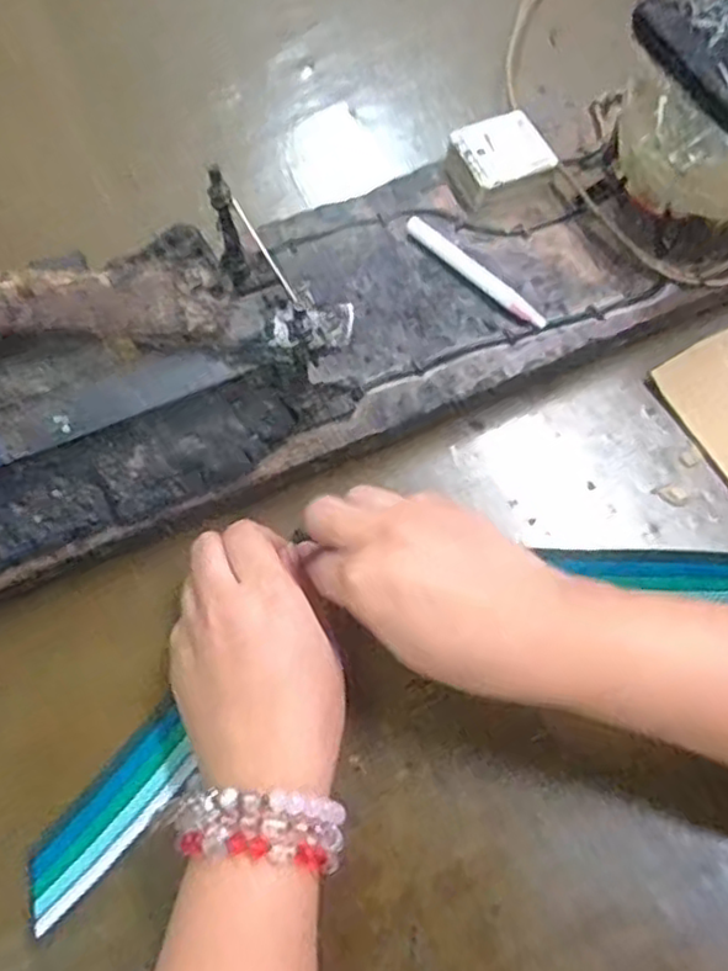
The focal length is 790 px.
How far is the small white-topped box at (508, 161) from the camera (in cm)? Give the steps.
Endpoints: (449, 181), (548, 143)
Actual size ≈ 6.0 cm
Size in pixels = √((548 - 449)² + (181 - 143)²) = 106 px
Depth = focal length × actual size / size in pixels = 790 × 6.0 / 106 = 44.7 cm
